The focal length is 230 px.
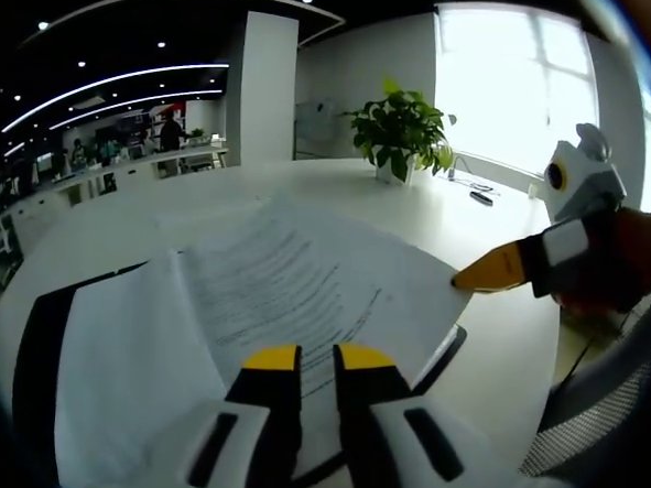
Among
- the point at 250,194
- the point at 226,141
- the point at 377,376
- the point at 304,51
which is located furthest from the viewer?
the point at 304,51

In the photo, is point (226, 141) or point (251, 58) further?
point (226, 141)

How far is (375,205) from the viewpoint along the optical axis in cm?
52.5

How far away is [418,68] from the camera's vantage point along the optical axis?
1.89 meters

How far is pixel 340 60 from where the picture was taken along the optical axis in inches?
102.15

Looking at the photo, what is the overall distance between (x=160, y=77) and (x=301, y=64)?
3.74m

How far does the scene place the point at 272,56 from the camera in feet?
6.87

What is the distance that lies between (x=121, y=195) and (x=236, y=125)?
221.9cm

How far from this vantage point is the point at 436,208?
54.7cm

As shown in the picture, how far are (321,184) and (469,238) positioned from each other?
445 mm

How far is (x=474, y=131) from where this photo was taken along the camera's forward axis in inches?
66.96

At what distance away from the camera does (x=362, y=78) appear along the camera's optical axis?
8.027ft

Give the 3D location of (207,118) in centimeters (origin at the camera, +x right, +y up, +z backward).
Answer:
(-329.6, 353.3, -522.0)

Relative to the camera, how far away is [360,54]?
2.34 m

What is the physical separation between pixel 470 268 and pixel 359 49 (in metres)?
3.48

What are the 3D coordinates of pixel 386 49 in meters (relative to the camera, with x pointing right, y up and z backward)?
(0.784, 2.418, -2.055)

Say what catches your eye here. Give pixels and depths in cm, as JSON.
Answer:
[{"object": "printed page", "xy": [293, 283], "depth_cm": 23.1}]

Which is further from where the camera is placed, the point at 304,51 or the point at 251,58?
the point at 304,51
